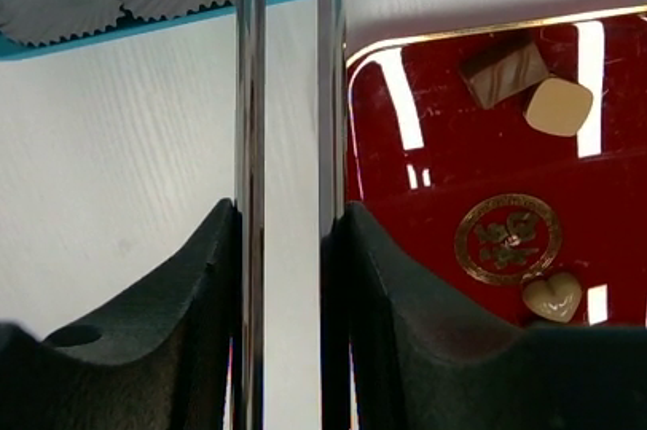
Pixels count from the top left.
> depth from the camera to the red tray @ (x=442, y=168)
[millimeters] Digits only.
311
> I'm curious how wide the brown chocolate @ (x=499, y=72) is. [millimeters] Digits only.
22
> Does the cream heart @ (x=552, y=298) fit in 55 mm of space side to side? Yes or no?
yes
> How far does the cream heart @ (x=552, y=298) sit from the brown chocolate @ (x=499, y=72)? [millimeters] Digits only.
130
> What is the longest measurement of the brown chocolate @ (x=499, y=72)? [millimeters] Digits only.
34
